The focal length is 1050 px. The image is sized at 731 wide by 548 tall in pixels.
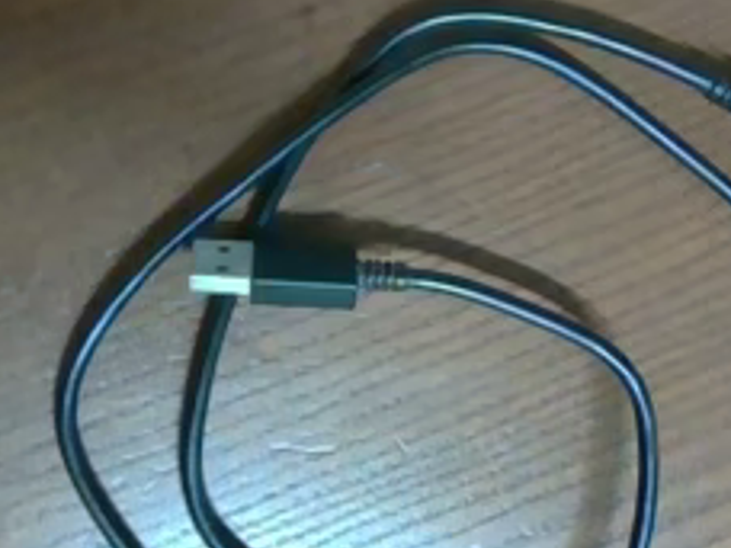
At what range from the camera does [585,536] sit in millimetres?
237

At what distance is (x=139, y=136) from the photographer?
0.21 m

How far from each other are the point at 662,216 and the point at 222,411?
109 mm

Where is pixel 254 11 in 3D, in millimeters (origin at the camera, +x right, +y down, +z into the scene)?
(-23, -54, 218)

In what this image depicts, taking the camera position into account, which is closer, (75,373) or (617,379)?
(75,373)

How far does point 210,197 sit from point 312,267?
0.085 ft

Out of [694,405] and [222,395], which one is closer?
[222,395]

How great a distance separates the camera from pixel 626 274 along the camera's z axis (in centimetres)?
23.7

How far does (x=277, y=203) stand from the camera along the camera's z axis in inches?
8.57

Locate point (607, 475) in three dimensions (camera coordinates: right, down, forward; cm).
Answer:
(5.6, 4.7, 23.7)

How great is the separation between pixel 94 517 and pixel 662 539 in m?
0.13

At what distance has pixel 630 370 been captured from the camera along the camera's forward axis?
9.16 inches

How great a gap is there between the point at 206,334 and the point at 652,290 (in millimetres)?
102

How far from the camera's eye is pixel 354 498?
22.5 cm

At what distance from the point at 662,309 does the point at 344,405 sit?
77 mm

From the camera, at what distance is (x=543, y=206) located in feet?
0.76

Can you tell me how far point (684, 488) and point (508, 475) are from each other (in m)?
0.04

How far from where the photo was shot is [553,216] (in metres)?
0.23

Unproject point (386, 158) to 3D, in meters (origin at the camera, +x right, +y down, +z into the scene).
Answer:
(0.005, -0.025, 0.225)

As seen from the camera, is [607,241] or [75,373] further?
[607,241]

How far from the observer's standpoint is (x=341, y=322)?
22.4 centimetres
